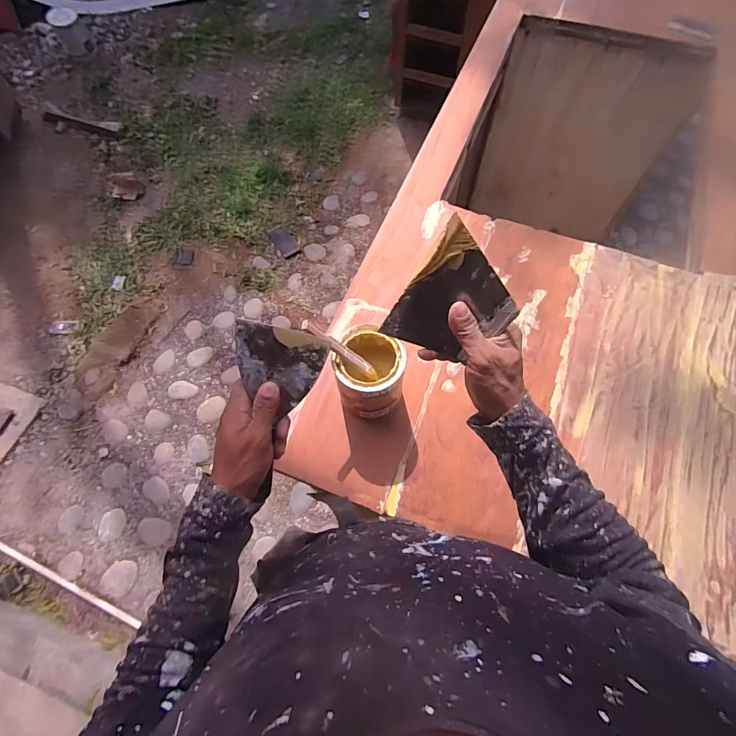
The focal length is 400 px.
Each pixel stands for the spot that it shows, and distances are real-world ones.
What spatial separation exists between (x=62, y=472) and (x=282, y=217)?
160.4 cm

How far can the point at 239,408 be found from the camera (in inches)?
16.15

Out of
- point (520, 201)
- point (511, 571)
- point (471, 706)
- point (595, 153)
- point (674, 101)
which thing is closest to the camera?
point (471, 706)

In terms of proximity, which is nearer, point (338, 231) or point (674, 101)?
point (674, 101)

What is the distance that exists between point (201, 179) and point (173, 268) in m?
0.670

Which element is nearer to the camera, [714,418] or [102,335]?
[714,418]

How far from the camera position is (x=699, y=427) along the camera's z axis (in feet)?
2.190

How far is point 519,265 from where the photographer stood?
814 mm

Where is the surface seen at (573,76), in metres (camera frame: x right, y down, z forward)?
(0.726, -1.030, 1.394)

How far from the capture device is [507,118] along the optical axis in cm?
156.1

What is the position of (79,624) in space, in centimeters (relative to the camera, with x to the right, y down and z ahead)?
(-101.2, 90.0, 138.7)

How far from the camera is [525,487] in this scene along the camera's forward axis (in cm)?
40.5

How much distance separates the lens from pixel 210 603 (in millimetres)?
366

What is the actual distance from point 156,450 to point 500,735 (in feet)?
5.804

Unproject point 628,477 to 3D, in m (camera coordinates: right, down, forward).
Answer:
(0.417, 0.176, 0.633)

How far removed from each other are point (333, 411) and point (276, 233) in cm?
176.2

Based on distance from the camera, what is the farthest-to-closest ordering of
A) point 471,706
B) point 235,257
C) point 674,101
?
point 235,257 → point 674,101 → point 471,706

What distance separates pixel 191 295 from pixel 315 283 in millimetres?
643

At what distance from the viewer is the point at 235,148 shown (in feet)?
8.237

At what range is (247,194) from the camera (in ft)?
7.569

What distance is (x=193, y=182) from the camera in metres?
2.392

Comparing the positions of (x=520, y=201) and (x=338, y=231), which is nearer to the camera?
(x=520, y=201)

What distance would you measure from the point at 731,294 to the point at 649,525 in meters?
0.509
